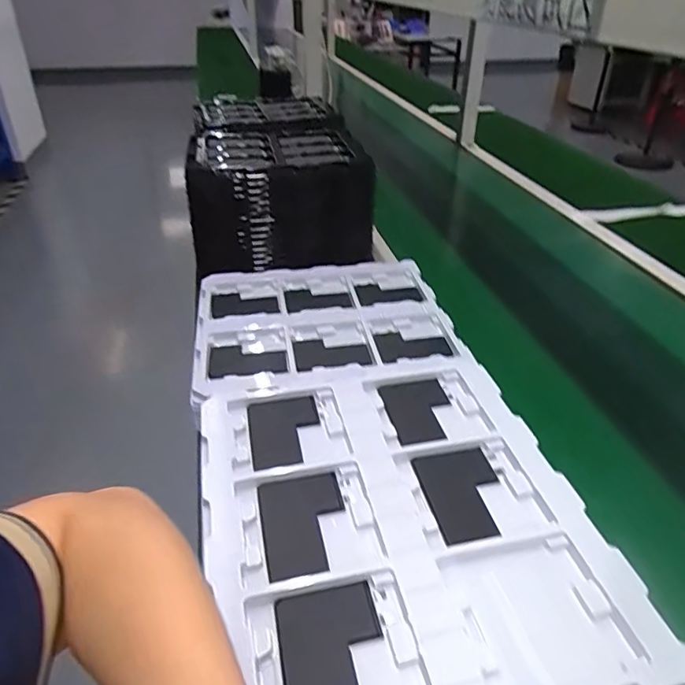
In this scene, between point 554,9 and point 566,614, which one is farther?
point 554,9

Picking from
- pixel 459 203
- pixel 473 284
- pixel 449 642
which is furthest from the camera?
pixel 459 203

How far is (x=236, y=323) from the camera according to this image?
2.317 feet

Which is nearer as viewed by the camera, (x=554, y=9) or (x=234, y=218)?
(x=554, y=9)

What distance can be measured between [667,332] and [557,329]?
22.8 cm

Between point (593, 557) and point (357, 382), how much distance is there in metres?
0.253

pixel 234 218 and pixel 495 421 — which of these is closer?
pixel 495 421

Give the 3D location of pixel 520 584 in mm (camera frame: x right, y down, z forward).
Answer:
(118, 161, 366)

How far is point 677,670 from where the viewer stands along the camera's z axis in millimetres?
312

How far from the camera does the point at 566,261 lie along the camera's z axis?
1040 mm

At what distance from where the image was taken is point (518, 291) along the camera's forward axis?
1.126m

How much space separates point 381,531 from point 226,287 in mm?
483

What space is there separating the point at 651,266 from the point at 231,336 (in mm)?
693

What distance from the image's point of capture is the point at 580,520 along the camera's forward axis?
0.402 metres

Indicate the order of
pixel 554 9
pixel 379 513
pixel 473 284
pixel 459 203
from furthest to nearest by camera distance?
1. pixel 459 203
2. pixel 473 284
3. pixel 554 9
4. pixel 379 513

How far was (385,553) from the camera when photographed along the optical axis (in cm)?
37.9

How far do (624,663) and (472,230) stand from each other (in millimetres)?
1208

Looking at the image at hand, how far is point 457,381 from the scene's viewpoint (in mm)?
546

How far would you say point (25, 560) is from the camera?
277mm

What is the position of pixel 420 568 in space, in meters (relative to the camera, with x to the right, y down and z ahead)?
(0.053, 0.152, 0.369)

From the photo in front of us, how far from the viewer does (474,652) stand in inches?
12.82

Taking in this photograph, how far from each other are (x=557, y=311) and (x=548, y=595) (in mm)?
759

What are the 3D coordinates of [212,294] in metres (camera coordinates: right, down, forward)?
(-0.182, -0.068, 0.772)
